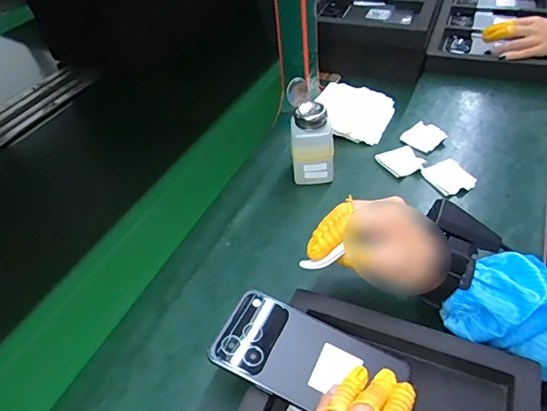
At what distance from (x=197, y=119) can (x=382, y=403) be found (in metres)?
0.61

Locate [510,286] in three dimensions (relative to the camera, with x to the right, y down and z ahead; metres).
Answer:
(0.201, 0.069, 0.375)

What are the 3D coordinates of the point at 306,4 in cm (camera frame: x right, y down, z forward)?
(4.4, -26.4, 59.1)

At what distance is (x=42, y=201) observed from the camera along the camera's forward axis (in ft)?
4.06

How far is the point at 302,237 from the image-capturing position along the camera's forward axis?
530 mm

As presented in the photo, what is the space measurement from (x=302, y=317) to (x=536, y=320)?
197mm

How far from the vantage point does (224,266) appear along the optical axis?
512 mm

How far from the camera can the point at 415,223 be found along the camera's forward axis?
403mm

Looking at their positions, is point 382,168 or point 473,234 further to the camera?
point 382,168

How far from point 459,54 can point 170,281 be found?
605mm

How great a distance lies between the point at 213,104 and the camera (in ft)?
2.57

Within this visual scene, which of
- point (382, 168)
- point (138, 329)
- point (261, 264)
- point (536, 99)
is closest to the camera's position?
point (138, 329)

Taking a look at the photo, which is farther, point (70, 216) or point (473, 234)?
point (70, 216)

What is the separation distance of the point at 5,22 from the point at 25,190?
48.9 cm

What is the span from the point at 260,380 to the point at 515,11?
874mm

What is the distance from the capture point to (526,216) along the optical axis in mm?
516

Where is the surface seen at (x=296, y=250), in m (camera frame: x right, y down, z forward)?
(0.026, 0.052, 0.518)

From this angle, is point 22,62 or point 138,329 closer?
point 138,329

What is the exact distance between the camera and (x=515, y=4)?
2.870 feet

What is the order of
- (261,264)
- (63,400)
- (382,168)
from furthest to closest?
(382,168) → (261,264) → (63,400)

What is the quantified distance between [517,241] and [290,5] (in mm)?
406

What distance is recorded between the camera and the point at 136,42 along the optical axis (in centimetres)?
77.7

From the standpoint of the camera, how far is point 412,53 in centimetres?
71.7
